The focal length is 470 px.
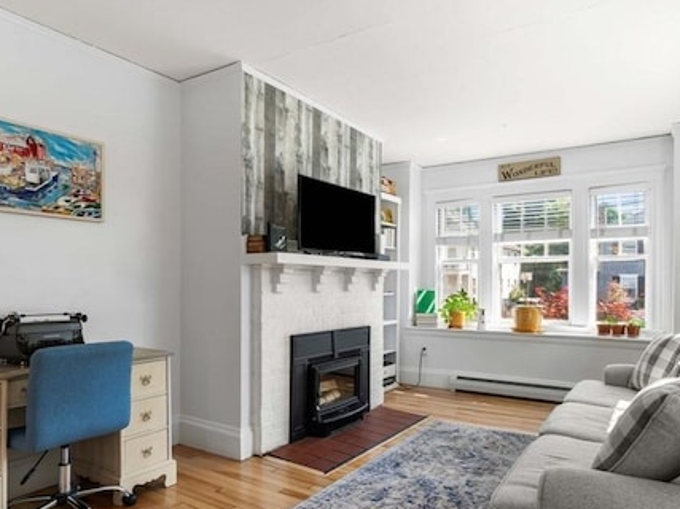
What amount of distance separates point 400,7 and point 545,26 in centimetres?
83

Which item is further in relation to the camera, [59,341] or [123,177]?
[123,177]

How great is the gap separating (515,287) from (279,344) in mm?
2965

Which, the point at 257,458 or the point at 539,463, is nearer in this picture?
the point at 539,463

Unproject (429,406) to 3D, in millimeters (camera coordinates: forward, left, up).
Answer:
(4377, -867, -1468)

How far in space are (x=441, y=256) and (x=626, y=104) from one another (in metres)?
2.60

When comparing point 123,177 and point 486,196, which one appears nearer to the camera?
point 123,177

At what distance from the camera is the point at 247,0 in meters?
2.63

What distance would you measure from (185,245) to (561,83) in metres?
2.96

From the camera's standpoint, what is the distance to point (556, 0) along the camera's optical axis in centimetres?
239

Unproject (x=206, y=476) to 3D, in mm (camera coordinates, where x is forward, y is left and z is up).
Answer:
(2919, 807, -1367)

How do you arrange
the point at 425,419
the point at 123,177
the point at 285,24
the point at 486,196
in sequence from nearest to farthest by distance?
the point at 285,24 < the point at 123,177 < the point at 425,419 < the point at 486,196

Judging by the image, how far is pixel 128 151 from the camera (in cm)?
339

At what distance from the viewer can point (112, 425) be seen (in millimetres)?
2382

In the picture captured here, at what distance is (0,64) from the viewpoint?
2863mm

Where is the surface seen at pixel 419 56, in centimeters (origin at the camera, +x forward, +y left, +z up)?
(307, -52, 126)

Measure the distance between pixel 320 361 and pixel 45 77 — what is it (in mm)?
2509

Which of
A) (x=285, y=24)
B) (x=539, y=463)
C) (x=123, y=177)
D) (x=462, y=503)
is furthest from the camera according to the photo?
(x=123, y=177)

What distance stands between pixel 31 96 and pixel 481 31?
8.47ft

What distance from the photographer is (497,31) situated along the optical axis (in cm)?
270

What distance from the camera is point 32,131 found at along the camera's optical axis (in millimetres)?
2940

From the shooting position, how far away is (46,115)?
9.92ft

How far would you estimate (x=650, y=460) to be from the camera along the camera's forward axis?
49.2 inches
